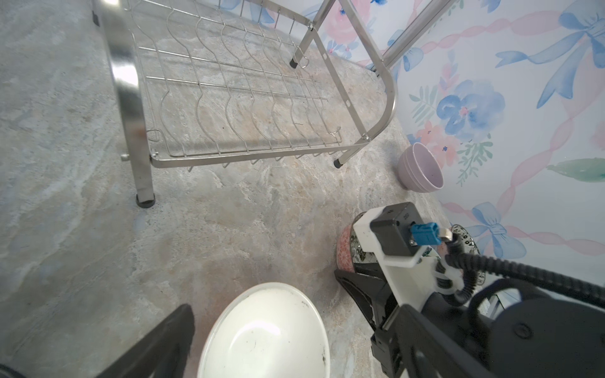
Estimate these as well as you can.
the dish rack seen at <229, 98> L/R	Left.
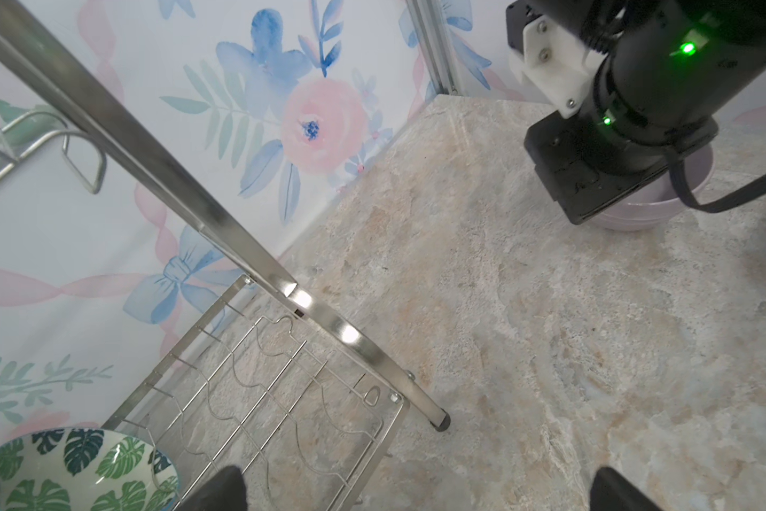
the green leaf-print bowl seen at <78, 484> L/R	Left.
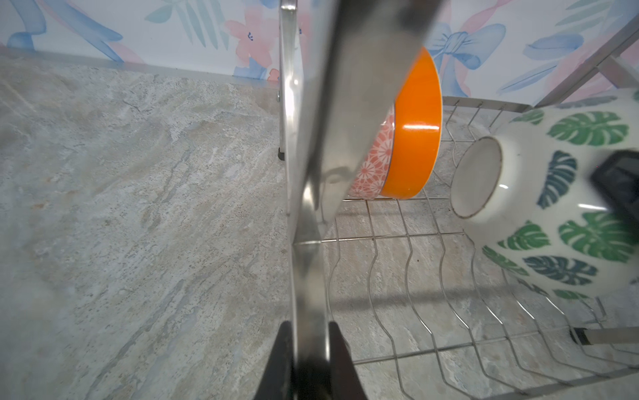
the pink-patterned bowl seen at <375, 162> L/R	Right.
